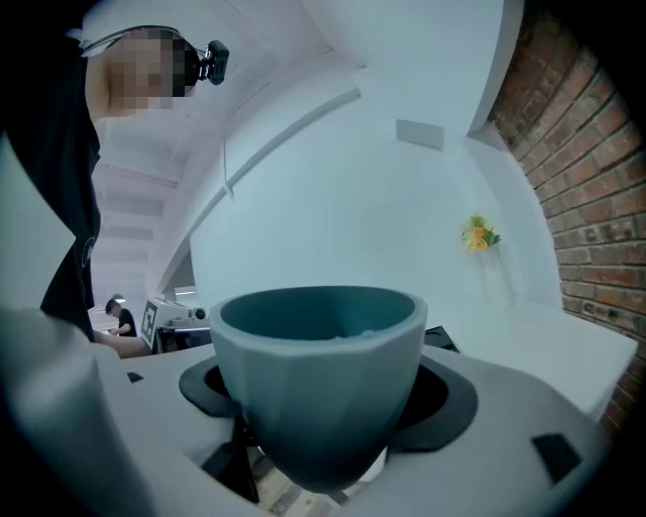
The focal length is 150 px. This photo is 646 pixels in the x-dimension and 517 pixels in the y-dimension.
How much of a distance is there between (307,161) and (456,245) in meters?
0.96

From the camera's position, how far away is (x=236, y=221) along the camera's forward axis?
1.18 metres

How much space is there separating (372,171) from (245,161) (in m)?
1.06

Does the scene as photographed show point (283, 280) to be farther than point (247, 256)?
No

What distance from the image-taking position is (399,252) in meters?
0.66

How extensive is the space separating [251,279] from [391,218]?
1.00 m

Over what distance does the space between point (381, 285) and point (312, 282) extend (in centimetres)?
36.8

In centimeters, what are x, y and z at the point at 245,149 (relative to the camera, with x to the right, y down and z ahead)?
(-68.1, -98.4, 111.1)

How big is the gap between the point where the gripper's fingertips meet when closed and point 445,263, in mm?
723

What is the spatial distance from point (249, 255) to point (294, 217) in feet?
1.55

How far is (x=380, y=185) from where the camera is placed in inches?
27.48

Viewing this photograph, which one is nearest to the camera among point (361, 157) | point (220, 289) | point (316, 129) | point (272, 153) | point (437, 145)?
point (437, 145)

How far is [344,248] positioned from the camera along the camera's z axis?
2.539 ft

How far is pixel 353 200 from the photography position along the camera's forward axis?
2.483 feet

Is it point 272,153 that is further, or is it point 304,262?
point 272,153

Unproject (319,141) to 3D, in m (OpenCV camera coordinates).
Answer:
(-0.015, -0.771, 0.853)

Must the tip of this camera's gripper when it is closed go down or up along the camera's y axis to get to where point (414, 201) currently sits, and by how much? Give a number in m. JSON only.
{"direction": "up", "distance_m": 0.327}

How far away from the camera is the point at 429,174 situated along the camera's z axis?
58.7 cm

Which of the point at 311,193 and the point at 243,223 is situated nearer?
the point at 311,193

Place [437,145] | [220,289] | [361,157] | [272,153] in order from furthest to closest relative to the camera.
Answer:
[220,289] → [272,153] → [361,157] → [437,145]

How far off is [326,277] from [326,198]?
44.0 centimetres

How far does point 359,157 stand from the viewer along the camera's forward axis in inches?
29.20

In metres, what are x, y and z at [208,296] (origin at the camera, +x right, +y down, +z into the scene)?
(-1.228, 0.398, 1.410)

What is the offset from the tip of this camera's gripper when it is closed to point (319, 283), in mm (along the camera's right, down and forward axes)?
(-6, 76, 721)

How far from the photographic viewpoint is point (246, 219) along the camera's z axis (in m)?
1.12

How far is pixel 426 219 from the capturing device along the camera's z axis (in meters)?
0.60

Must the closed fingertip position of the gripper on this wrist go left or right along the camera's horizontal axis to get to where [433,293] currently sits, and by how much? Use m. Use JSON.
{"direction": "right", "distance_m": 0.509}
